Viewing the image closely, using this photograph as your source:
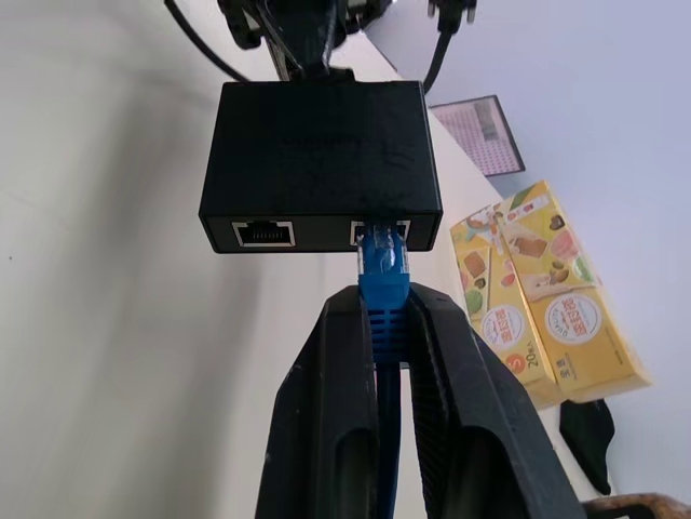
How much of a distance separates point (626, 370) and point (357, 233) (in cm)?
30.9

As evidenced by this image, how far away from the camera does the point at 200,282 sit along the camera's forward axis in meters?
0.204

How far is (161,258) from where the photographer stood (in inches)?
7.64

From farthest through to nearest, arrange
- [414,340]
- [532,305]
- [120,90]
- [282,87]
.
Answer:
[532,305], [120,90], [282,87], [414,340]

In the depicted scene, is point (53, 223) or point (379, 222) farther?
point (53, 223)

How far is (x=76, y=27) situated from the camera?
0.222 metres

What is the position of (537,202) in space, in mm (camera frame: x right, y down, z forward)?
(194, -56, 418)

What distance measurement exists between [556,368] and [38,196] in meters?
0.363

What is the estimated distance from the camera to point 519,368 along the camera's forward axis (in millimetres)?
355

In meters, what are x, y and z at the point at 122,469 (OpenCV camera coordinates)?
(-0.074, 0.072, 0.144)

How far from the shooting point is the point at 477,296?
41.0cm

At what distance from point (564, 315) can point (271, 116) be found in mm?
323

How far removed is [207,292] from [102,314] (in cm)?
5.1

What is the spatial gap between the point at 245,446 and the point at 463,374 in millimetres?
147

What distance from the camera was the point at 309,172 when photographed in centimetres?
11.1

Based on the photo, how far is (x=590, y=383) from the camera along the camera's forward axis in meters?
0.328

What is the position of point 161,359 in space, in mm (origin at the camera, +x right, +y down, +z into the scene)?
(-73, 41, 172)

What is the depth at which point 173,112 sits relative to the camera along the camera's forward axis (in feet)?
0.806

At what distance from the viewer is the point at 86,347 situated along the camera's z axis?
0.502ft

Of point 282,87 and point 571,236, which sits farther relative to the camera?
point 571,236

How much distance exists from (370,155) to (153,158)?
15.1cm

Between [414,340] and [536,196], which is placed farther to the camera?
[536,196]

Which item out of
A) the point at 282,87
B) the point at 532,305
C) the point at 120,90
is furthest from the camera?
the point at 532,305
